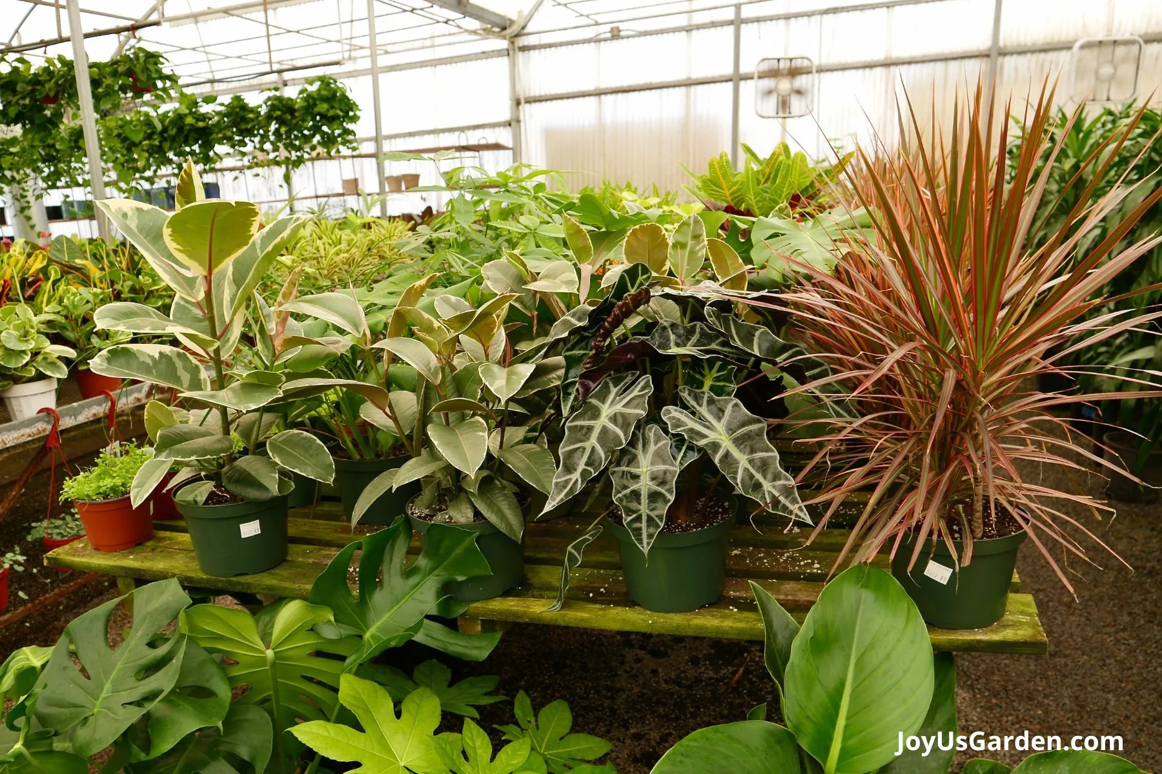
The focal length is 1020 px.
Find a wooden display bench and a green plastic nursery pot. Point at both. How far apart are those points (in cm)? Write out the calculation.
Wooden display bench: pixel (540, 578), depth: about 140.9 cm
Green plastic nursery pot: pixel (962, 586), depth: about 121.2 cm
Gap in the image plane: about 50.9 cm
Depth gap = 140.9 - 121.2 = 19.7 cm
Total distance = sqrt(gap in the image plane^2 + depth gap^2) = sqrt(50.9^2 + 19.7^2) = 54.6 cm
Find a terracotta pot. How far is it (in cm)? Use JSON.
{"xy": [114, 524], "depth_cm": 154.3}
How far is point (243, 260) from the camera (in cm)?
133.3
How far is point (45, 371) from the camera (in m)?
1.881
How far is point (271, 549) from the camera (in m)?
1.458
